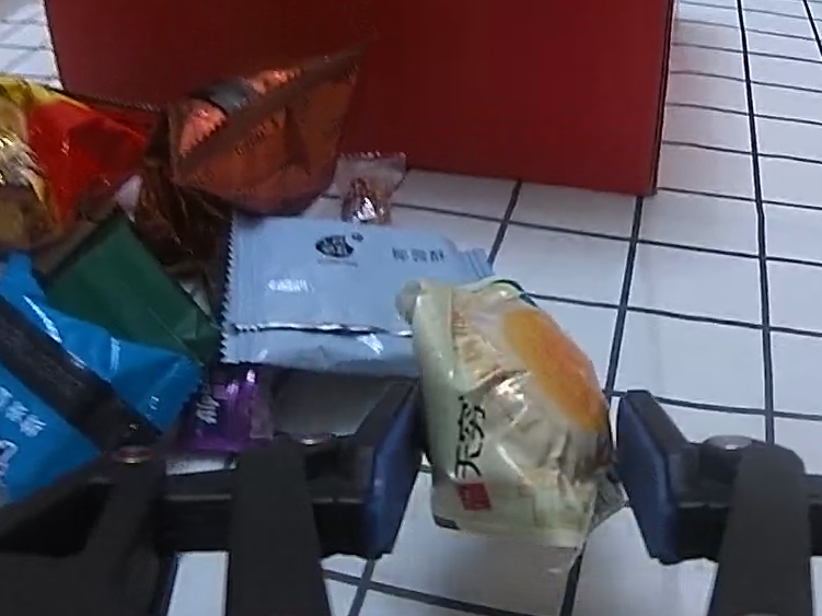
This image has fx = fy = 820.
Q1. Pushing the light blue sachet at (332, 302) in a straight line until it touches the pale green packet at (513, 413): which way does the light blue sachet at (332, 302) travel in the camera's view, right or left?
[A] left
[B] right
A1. [B] right

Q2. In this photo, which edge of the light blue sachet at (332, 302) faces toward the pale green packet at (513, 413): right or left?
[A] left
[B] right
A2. [B] right

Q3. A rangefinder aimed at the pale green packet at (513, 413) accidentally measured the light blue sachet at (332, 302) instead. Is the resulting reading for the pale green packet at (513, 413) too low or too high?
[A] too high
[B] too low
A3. [A] too high

